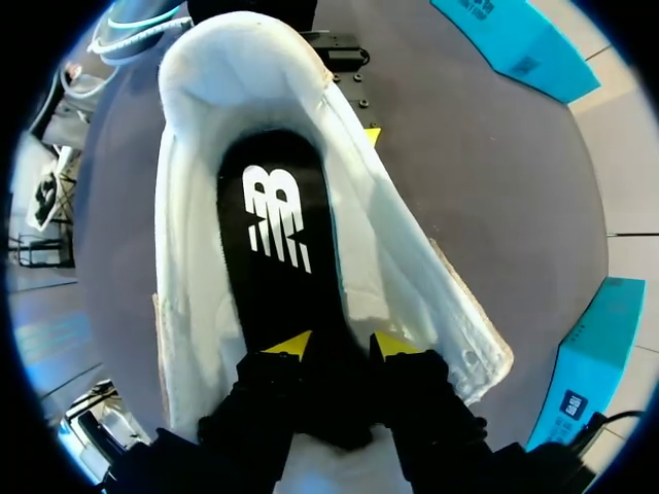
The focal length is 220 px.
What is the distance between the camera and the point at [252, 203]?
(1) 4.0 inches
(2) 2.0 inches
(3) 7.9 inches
(1)

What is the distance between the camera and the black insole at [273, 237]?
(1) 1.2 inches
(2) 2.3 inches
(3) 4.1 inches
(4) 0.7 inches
(3)

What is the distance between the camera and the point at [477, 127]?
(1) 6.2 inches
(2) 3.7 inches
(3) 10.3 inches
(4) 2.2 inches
(1)

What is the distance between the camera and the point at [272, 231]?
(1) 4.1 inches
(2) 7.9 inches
(1)

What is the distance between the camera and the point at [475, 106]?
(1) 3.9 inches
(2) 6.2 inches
(2)

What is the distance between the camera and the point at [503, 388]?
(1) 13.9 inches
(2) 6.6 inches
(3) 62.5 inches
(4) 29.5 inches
(2)

